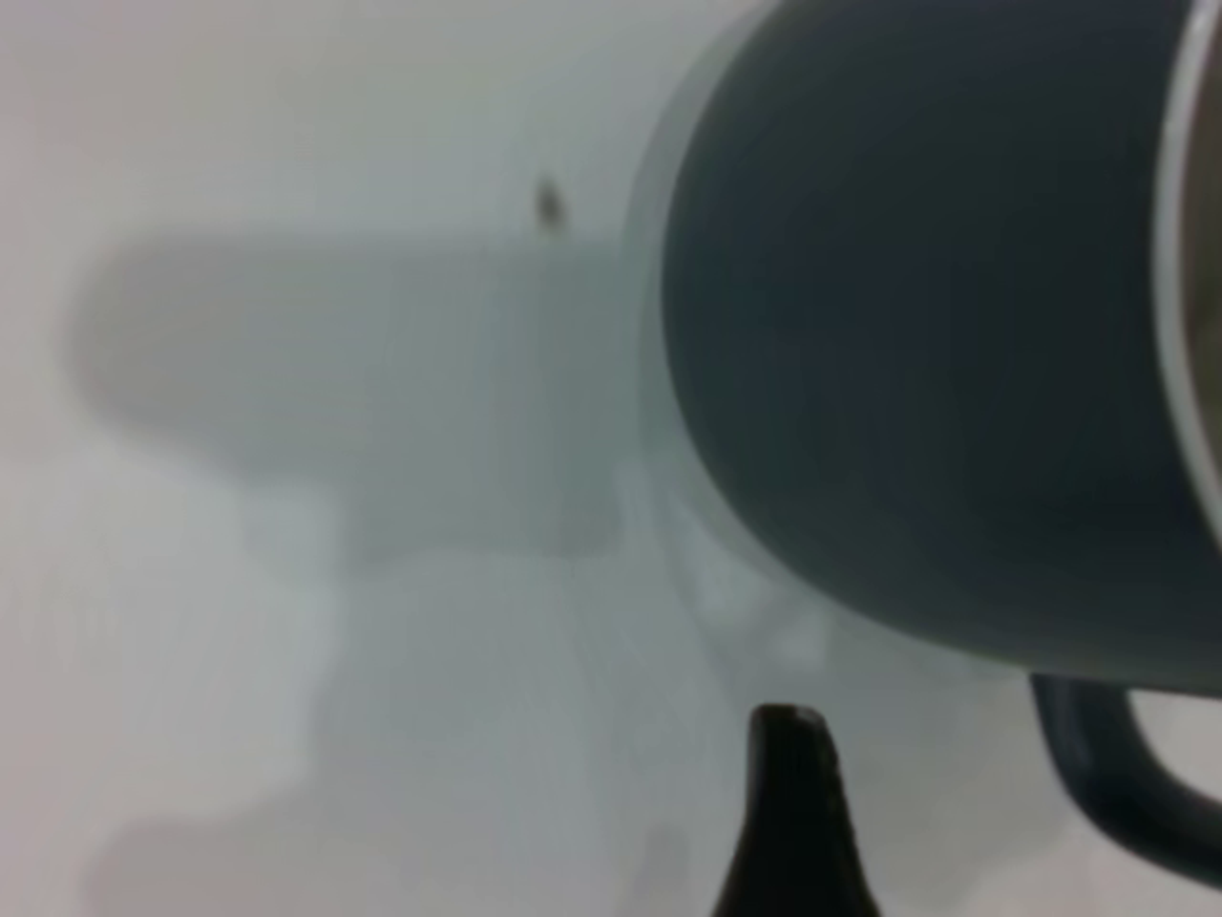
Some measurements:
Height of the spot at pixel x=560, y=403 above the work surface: 0.0 centimeters.
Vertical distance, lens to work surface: 15.5 centimeters.
